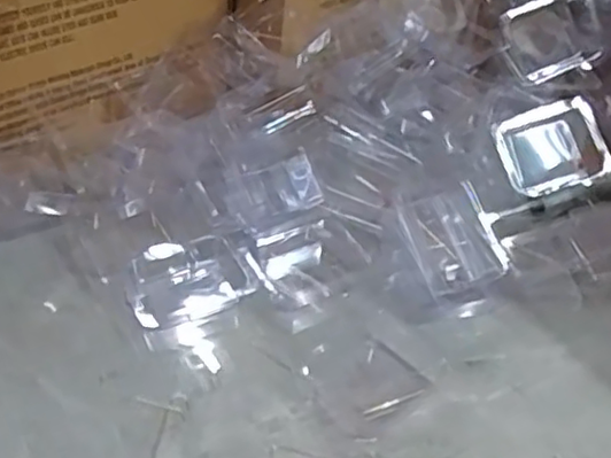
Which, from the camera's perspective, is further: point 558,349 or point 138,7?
point 138,7

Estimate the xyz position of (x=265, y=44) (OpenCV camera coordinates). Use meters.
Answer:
(-0.037, -0.172, 0.647)

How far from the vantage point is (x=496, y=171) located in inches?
26.70

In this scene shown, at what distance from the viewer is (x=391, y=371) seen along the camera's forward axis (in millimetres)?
493

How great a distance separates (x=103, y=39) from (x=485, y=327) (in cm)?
39.5

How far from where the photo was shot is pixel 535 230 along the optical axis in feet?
2.002

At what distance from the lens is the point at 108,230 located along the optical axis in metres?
0.561

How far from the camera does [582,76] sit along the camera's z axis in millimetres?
682

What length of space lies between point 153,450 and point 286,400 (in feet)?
0.297

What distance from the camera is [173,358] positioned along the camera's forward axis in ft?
1.584

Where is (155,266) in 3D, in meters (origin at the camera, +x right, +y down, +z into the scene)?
(-0.110, 0.028, 0.515)

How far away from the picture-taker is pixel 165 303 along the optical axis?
50.6cm

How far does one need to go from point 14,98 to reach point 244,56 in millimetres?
211

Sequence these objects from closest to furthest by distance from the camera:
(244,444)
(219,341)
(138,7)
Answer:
(244,444)
(219,341)
(138,7)

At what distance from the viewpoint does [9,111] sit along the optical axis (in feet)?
1.885

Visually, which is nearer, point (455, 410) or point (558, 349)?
point (455, 410)

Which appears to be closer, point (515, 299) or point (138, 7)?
point (515, 299)

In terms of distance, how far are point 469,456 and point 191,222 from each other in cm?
26.0

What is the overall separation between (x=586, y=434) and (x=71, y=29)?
19.09 inches

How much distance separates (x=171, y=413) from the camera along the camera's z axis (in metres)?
0.451

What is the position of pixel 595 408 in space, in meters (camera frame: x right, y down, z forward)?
(0.183, 0.113, 0.493)

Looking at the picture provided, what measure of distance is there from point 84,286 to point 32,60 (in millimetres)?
198

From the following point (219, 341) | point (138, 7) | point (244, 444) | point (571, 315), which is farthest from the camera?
point (138, 7)
